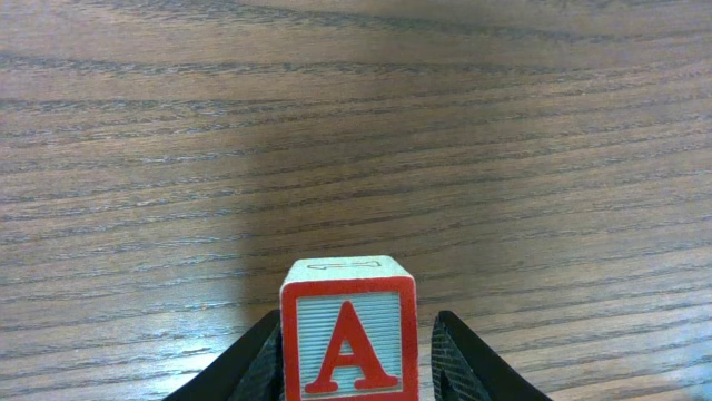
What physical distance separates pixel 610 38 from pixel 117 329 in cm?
17.6

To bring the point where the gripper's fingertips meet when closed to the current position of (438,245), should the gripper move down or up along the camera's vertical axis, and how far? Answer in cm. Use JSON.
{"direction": "up", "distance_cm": 2.0}

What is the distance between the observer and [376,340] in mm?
78

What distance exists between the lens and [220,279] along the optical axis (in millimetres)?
105

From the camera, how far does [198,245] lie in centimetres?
10.5

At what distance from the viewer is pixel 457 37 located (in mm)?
111

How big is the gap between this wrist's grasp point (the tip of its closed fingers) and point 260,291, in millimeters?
31

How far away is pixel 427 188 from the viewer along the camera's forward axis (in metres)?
0.110

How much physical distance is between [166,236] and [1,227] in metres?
0.045

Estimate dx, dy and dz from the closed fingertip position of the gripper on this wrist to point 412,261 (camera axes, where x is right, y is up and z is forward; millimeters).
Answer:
(17, 15, 15)

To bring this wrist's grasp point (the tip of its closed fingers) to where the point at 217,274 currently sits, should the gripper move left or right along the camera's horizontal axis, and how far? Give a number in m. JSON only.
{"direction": "left", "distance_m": 0.040}

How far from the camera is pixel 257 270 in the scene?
4.18 inches

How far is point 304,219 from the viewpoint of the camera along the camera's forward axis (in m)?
0.107

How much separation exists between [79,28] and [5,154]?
0.135 feet

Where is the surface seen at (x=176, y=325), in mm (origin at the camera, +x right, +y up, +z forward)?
(-53, -36, 104)

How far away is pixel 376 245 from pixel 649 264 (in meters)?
0.090

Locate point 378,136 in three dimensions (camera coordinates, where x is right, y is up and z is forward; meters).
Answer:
(0.006, 0.019, 0.109)

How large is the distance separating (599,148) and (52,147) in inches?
6.48

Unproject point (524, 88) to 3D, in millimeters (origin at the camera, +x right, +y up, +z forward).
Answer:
(52, 35, 113)

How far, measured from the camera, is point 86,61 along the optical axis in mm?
102

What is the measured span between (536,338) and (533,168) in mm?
54

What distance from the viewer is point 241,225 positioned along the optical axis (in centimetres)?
10.6
